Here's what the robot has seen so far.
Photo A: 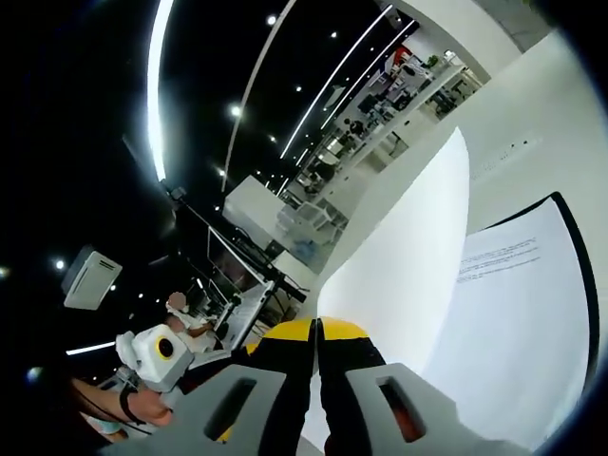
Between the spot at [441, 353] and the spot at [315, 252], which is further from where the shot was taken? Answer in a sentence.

The spot at [315, 252] is deeper.

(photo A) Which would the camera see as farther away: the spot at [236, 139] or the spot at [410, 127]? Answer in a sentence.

The spot at [236, 139] is the farther one.

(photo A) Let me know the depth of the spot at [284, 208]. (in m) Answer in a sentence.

It's roughly 4.02 meters from the lens.

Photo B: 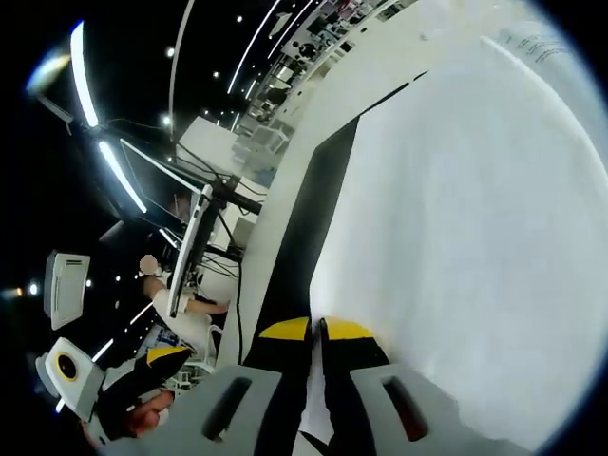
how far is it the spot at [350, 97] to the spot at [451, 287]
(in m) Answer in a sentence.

It comes to 0.33 meters.

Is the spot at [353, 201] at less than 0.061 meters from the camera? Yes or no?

No

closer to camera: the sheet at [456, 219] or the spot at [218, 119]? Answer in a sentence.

That would be the sheet at [456, 219].

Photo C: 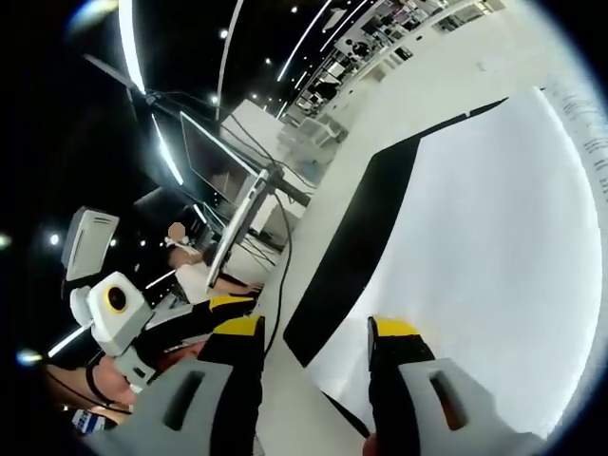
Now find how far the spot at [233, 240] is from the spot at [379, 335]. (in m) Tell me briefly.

0.34 meters or so.

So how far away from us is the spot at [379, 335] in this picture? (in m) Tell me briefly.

Roughly 0.08 meters.

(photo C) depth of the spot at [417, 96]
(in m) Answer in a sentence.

The spot at [417, 96] sits about 0.29 meters away.

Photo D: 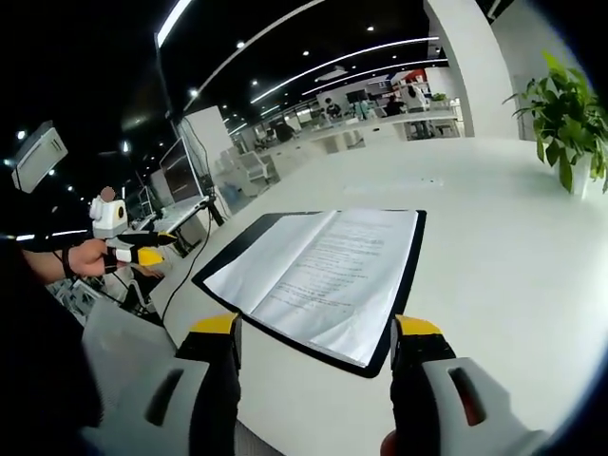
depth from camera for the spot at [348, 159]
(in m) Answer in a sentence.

I'd say 0.89 meters.

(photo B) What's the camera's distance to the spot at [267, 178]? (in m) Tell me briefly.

Approximately 3.78 meters.

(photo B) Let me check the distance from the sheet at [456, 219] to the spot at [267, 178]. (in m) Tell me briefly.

Estimated: 3.97 meters.

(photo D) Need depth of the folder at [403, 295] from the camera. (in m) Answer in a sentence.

The folder at [403, 295] sits about 0.23 meters away.

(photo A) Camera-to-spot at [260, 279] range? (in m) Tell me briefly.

Depth: 0.55 meters.

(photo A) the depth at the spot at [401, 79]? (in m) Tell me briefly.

Depth: 3.15 meters.

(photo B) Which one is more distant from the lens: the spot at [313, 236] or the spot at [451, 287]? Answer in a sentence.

I think the spot at [313, 236].

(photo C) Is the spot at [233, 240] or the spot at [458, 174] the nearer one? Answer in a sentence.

It looks like the spot at [458, 174] is nearer.

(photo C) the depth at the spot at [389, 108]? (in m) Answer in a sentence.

I'd say 0.38 meters.

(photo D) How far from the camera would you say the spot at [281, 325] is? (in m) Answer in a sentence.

That's 0.24 meters.

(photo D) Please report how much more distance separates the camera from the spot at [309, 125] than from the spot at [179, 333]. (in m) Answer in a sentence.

It's 4.44 meters farther away.

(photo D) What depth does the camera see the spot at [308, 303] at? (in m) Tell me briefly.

Maybe 0.26 meters.

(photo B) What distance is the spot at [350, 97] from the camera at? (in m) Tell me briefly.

Roughly 0.28 meters from the viewpoint.

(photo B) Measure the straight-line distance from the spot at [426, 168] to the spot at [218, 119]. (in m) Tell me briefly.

Close to 5.19 meters.

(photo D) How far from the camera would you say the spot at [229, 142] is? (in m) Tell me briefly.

Around 4.19 meters.

